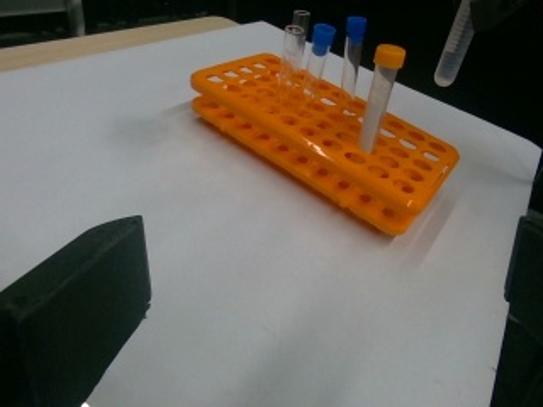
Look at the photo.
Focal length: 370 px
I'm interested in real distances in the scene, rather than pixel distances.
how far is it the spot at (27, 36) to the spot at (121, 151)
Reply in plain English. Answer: About 177.4 centimetres.
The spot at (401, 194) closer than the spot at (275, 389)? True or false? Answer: False
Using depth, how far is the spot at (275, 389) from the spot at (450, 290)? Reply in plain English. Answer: About 15.7 centimetres.
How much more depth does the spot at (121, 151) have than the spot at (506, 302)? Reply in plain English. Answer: Approximately 4.9 centimetres.
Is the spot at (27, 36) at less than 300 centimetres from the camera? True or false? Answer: True
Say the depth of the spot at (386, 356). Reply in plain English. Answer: Estimated at 22.4 centimetres.
